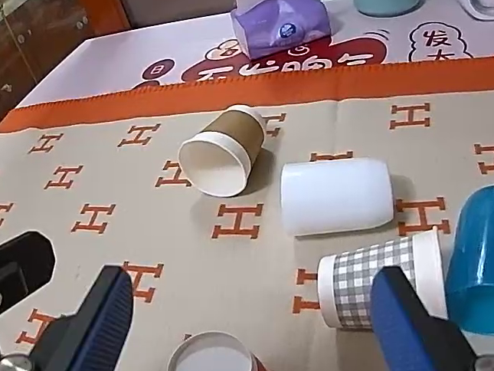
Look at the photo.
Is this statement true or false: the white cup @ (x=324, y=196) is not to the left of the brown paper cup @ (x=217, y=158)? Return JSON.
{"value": "true"}
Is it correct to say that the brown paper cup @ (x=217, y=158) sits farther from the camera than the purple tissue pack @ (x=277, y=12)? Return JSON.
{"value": "no"}
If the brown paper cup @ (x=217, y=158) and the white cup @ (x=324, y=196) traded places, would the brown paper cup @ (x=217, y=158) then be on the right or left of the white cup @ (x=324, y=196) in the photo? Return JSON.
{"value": "right"}
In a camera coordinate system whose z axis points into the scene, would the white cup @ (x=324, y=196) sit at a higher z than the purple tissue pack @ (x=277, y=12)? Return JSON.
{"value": "no"}
